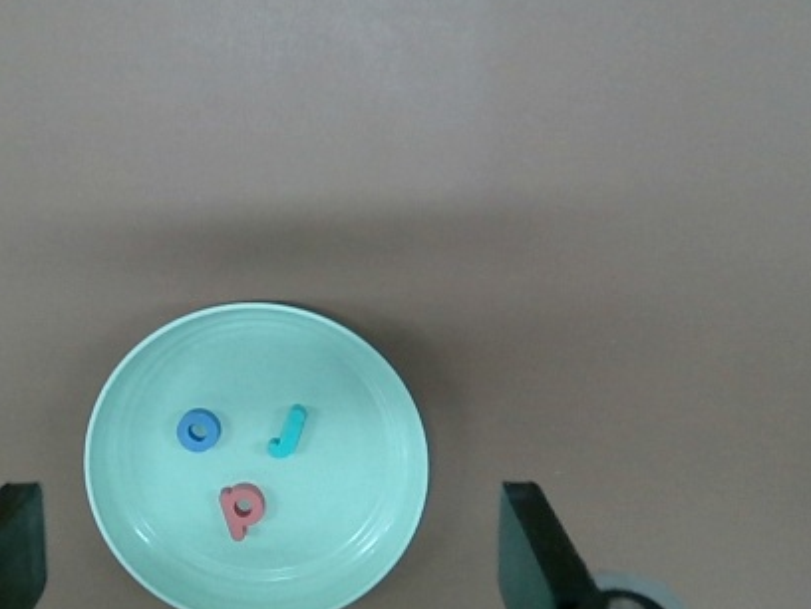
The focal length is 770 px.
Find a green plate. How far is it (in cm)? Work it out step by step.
Location: (344, 498)
Opposite edges: (84, 464), (426, 464)
Size in the image = 426 - 84 = 342 px
True size ≈ 19.7 cm
Distance from the camera = focal length · true size / size in the image = 770 · 19.7 / 342 = 44.4 cm
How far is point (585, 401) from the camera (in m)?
0.458
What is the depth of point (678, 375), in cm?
45.5
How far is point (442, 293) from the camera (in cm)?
45.2
